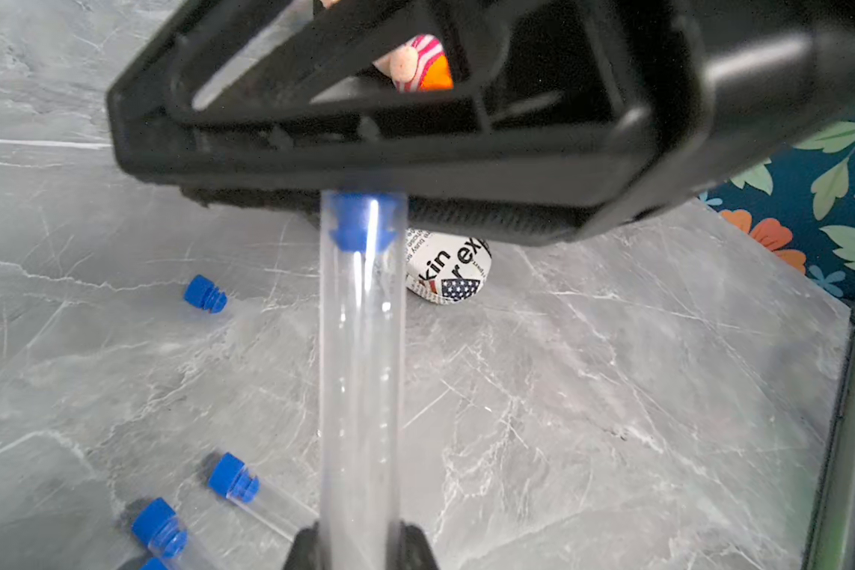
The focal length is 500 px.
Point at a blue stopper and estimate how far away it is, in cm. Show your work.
Location: (161, 532)
Opposite edges: (143, 511), (182, 550)
Span in pixels = √((182 − 143)² + (550 − 511)²) = 55 px
Actual span ≈ 2.2 cm
Depth = focal length × actual span / span in pixels = 500 × 2.2 / 55 = 20.0 cm
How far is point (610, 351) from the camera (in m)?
0.344
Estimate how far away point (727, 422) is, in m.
0.334
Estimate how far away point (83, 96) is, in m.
0.362
